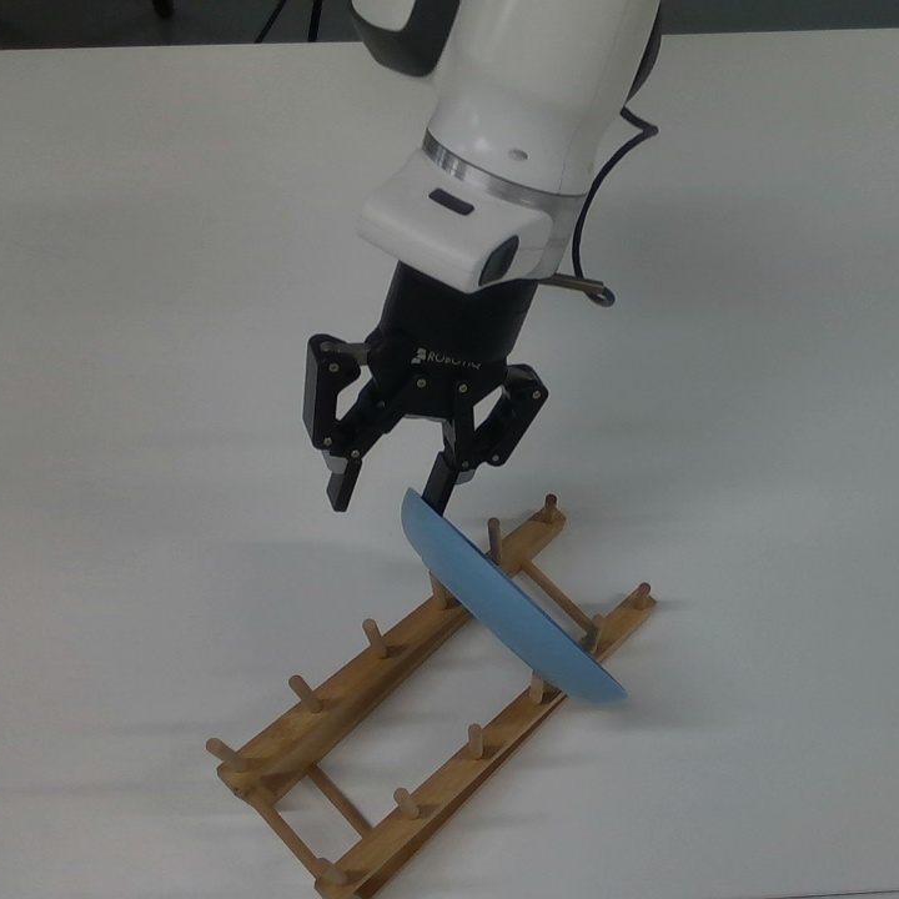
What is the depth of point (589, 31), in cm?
49.9
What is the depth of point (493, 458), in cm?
66.5
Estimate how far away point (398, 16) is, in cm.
54.3
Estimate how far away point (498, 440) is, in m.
0.66
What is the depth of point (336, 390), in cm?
59.3
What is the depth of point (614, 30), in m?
0.50
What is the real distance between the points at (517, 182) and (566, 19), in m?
0.08
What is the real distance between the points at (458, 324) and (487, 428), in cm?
11.6
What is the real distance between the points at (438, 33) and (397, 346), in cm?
15.9
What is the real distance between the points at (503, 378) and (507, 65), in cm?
18.6
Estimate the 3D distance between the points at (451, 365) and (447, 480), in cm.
8.1
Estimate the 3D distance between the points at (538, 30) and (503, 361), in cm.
19.1
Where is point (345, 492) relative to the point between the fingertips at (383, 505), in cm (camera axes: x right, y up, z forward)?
-1.7, 0.9, -3.1
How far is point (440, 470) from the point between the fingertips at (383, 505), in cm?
4.0
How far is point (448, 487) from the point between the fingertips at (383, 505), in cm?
4.1
